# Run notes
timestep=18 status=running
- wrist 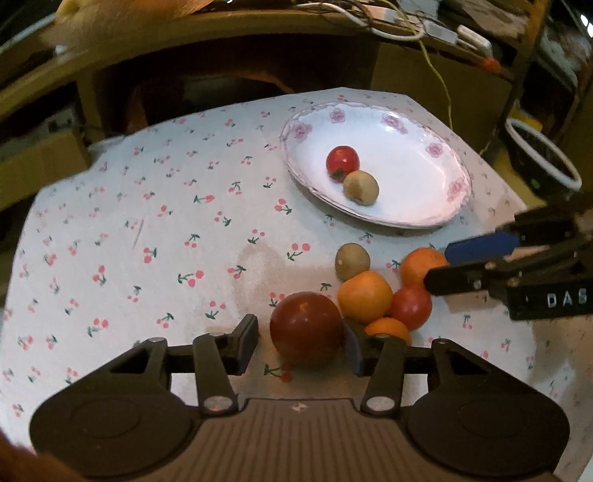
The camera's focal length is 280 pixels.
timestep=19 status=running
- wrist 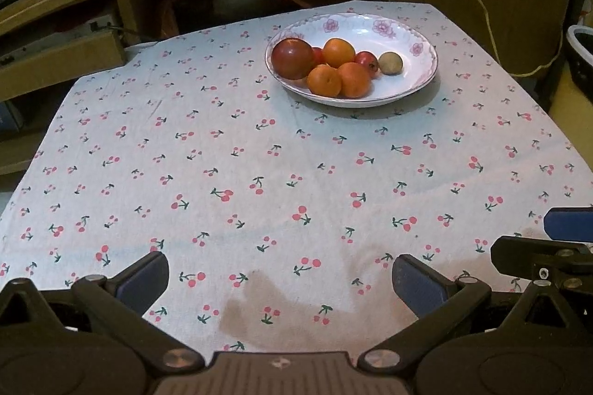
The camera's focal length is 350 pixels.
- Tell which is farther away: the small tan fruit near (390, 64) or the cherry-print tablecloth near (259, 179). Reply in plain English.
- Out of the small tan fruit near (390, 64) and the cherry-print tablecloth near (259, 179), the one further from the camera is the small tan fruit.
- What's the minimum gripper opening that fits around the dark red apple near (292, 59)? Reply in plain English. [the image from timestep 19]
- For the dark red apple near (292, 59), the width is 1.6 inches.
